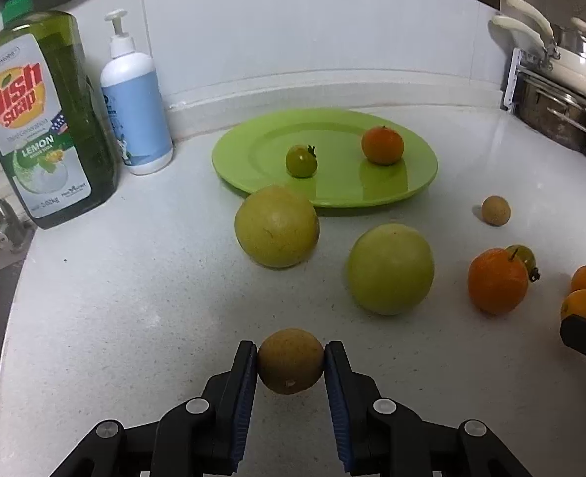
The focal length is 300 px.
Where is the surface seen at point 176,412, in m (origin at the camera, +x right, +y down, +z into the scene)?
(-0.031, 0.045, 0.066)

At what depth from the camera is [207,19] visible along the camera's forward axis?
0.295m

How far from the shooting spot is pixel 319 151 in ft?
1.010

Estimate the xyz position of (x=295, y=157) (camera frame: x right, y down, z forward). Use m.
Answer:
(0.003, -0.069, 0.252)

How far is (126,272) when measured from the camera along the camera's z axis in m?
0.196

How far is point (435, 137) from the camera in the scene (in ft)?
1.198

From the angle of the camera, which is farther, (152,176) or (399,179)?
(152,176)

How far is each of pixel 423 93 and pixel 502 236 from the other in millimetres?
369

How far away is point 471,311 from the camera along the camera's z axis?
161 mm

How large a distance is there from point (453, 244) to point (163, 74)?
14.59 inches

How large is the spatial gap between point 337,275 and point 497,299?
10.0 centimetres

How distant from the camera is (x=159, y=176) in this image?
0.300 m

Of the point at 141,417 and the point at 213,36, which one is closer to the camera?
the point at 141,417

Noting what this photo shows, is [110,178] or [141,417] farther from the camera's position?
[110,178]

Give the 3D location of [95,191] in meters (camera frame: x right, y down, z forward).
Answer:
(-0.197, -0.053, 0.257)

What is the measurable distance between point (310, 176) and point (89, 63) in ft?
1.005

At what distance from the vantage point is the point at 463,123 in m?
0.425

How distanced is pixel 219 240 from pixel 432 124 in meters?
0.372

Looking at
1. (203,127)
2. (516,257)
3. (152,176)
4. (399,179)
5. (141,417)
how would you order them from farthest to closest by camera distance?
(203,127)
(152,176)
(399,179)
(516,257)
(141,417)

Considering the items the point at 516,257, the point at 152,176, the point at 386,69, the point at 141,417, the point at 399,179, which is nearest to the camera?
the point at 141,417

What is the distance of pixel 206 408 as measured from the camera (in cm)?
7.0

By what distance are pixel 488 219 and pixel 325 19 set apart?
1.121 ft

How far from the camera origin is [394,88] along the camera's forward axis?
44.5cm
